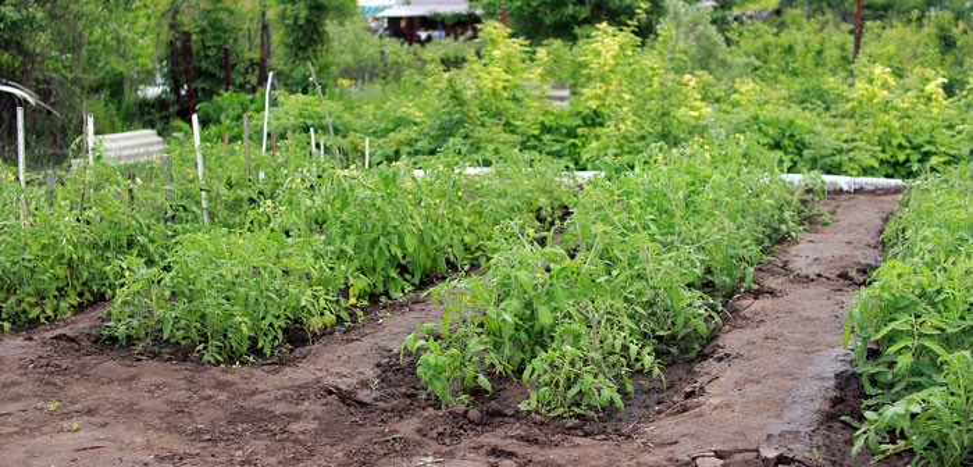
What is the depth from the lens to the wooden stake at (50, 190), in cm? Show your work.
Edge pixels: (50, 170), (50, 207)
Physical size parallel to the image plane ≈ 24.9 cm
Size in the image = 207 - 170 = 37 px
Focal length ≈ 1180 px
Distance from the camera = focal length * physical size / size in the image = 1180 * 24.9 / 37 = 794.1 cm
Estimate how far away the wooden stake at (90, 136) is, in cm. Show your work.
Edge pixels: (90, 113), (90, 165)
Physical size parallel to the image plane ≈ 35.7 cm
Size in the image = 165 - 113 = 52 px
Distance from the camera = focal length * physical size / size in the image = 1180 * 35.7 / 52 = 810.1 cm
